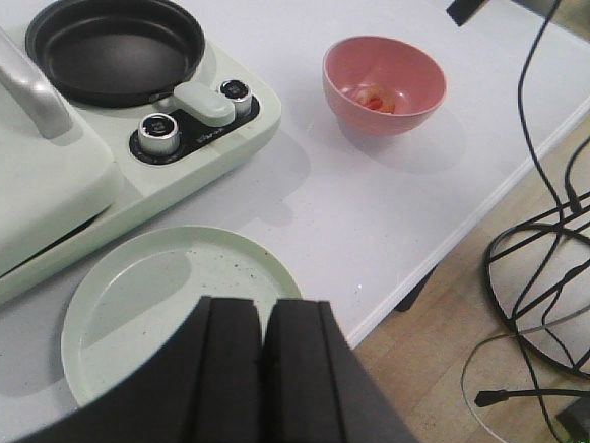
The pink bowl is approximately 14 centimeters in width.
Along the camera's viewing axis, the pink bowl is 58 centimeters out.
